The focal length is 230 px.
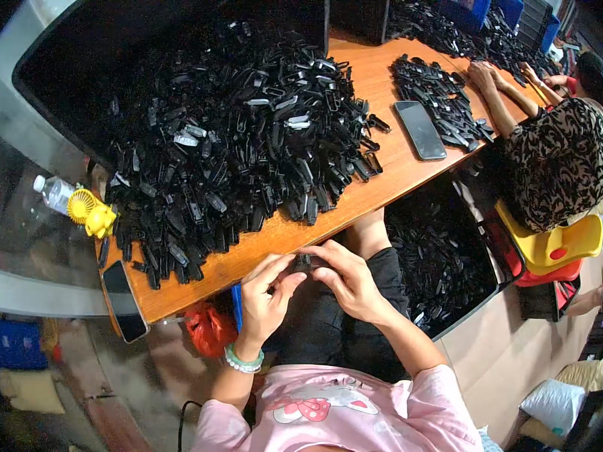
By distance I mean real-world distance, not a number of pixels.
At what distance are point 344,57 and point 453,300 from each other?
0.85 m

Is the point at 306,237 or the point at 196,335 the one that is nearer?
the point at 306,237

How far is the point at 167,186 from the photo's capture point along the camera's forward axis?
36.3cm

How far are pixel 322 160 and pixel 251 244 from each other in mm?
189

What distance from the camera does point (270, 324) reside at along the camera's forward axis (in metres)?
0.26

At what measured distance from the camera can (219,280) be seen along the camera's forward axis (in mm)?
378

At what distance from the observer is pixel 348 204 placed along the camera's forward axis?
399 millimetres

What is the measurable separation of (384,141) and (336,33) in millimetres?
461

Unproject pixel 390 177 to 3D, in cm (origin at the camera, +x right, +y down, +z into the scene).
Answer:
(17.0, -9.3, 41.4)

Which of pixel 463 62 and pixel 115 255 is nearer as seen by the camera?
pixel 115 255

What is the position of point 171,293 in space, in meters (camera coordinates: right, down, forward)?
(-0.243, 0.127, 0.373)

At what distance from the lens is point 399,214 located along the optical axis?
77.8 cm

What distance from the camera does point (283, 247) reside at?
388mm

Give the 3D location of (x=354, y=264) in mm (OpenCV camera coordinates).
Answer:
(63, 45, 266)

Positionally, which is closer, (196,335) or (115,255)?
(115,255)

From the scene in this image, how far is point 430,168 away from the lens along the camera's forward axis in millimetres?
418

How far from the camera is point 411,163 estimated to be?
423 millimetres

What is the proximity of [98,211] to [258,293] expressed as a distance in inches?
15.38

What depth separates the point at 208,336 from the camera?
0.79 m

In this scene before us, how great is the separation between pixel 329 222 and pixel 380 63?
0.52 m

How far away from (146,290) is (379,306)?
0.42m
